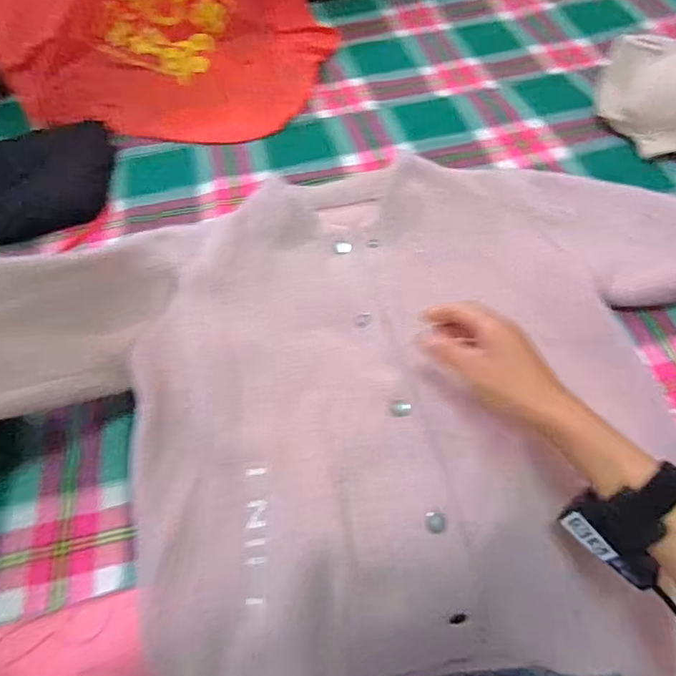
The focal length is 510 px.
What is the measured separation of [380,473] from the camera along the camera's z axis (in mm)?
458

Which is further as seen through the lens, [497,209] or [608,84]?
[608,84]

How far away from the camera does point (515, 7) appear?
844 mm

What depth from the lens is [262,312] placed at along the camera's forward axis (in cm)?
55.2

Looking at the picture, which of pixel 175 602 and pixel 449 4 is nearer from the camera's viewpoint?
pixel 175 602

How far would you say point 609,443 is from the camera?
1.159ft

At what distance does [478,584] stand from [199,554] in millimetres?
239

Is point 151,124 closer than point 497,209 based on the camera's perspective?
No

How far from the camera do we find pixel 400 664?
1.542 feet

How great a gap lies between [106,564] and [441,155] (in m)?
0.590

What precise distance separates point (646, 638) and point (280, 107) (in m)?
0.810

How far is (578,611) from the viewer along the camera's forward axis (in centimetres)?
46.6

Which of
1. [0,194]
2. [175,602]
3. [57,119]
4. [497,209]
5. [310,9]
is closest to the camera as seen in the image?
[175,602]

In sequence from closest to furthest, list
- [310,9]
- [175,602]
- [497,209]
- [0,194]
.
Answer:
[175,602]
[497,209]
[0,194]
[310,9]

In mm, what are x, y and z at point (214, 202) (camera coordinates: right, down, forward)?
(-155, -175, 651)

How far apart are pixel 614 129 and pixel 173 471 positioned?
26.61 inches

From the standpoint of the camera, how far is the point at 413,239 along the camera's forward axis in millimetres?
576

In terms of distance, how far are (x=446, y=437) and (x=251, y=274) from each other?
27.4cm

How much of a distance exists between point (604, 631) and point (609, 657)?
2.6 centimetres

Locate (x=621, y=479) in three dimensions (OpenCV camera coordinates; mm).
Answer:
(191, 94, 343)

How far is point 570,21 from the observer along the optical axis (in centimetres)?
80.7

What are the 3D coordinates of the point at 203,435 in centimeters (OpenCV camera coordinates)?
(-11.8, 8.4, 47.9)

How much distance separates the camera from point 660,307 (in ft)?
1.733
